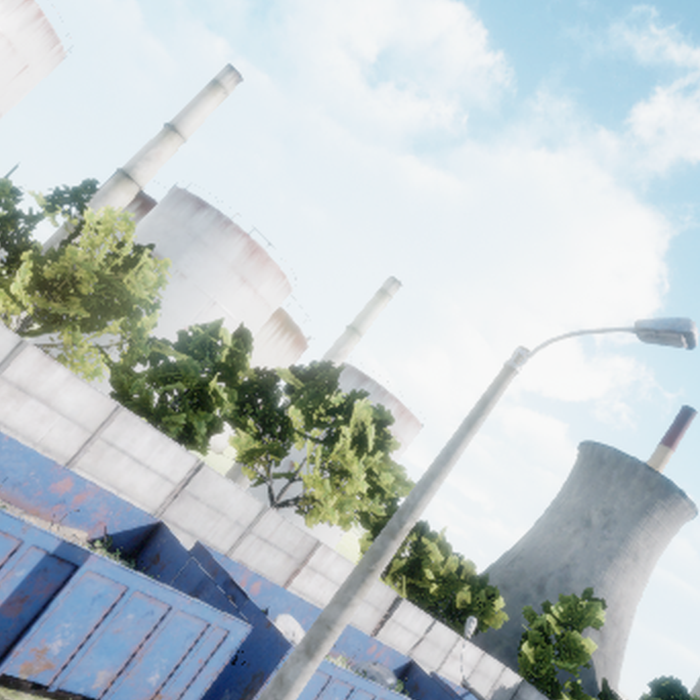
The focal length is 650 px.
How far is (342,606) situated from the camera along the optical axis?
9824 millimetres

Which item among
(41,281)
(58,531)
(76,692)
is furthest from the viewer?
(41,281)

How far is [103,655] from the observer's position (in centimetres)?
1100

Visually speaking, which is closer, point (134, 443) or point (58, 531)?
point (58, 531)

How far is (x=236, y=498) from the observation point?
20420mm

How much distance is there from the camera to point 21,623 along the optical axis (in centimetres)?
999

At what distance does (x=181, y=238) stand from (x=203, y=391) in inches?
1168

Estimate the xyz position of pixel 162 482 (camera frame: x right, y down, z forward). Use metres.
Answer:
(-5.18, 3.73, 18.88)

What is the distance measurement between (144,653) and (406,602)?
17.6 meters

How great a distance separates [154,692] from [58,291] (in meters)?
10.2

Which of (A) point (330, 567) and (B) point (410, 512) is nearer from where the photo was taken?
(B) point (410, 512)

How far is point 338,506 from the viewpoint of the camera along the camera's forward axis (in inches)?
1103

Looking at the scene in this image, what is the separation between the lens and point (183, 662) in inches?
472

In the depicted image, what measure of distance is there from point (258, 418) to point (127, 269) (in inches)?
376

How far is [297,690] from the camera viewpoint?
377 inches

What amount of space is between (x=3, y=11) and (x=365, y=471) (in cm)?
3356

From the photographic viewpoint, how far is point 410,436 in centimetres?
7046

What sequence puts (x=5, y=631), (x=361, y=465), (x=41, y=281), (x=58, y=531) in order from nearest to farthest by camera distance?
(x=5, y=631) < (x=58, y=531) < (x=41, y=281) < (x=361, y=465)

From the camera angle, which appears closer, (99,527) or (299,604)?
(99,527)

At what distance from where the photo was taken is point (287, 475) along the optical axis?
2990 cm

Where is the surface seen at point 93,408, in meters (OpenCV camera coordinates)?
(-6.40, 1.48, 17.07)

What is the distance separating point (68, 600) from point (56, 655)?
0.95 m

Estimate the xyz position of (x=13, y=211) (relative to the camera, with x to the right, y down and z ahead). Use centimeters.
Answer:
(-887, -367, 1815)
